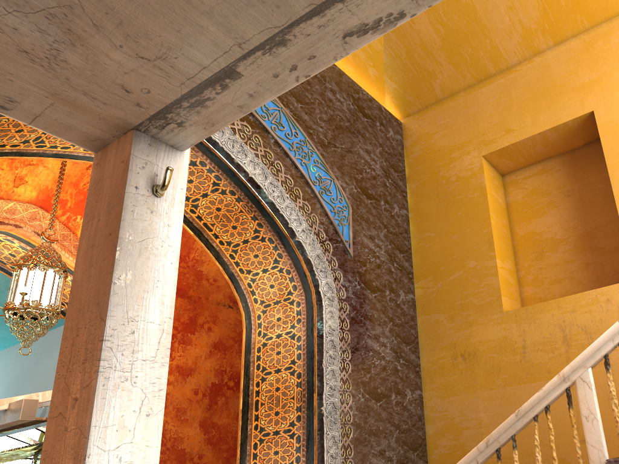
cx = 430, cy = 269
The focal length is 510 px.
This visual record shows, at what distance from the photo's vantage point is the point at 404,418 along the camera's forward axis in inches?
253

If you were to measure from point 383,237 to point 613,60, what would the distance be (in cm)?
383

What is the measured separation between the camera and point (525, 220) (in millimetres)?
7667

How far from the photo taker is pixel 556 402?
599cm

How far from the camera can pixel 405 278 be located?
732 centimetres

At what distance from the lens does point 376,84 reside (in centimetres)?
787

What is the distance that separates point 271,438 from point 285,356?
2.77 ft

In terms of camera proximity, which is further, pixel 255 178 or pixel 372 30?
pixel 255 178

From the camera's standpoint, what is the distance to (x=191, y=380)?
759 cm

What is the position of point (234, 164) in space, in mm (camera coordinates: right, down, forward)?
(-1968, -1023, 5050)

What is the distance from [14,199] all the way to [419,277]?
5.04 m

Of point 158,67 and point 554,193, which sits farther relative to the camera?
point 554,193

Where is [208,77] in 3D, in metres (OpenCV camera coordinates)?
(-0.71, -0.59, 1.59)

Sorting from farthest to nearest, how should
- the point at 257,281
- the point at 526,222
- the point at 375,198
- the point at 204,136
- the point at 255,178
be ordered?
1. the point at 526,222
2. the point at 375,198
3. the point at 257,281
4. the point at 255,178
5. the point at 204,136

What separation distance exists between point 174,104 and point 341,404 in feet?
14.0

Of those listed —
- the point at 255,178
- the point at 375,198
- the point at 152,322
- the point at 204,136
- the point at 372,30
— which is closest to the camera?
the point at 372,30

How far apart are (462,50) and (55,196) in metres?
5.41

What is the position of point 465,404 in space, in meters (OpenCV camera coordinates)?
(0.44, 1.73, 6.57)

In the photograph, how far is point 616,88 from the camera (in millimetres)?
6664

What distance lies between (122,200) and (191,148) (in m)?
3.58

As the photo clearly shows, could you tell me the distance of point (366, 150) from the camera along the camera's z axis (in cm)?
729

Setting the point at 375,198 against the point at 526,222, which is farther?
the point at 526,222

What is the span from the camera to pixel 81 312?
1622 millimetres
